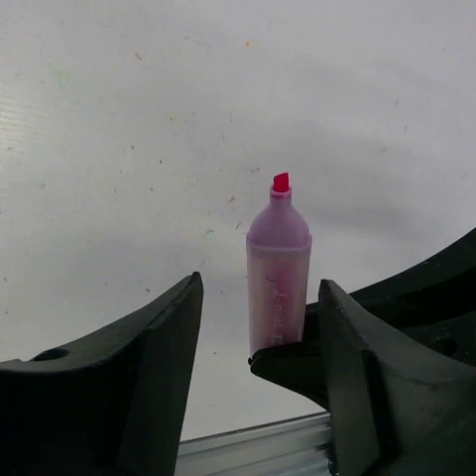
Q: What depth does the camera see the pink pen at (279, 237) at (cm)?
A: 13.5cm.
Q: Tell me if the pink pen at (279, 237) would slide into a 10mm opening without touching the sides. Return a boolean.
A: False
